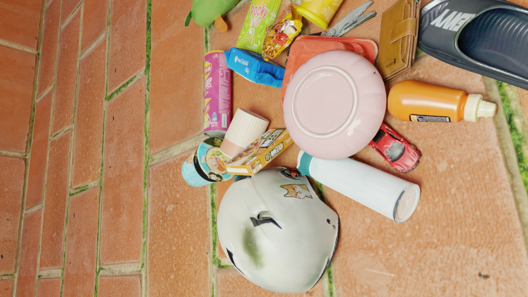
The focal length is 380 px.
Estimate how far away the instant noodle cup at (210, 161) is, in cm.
92.8
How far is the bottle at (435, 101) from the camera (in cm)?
57.5
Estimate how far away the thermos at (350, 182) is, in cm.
65.9
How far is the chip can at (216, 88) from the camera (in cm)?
95.8
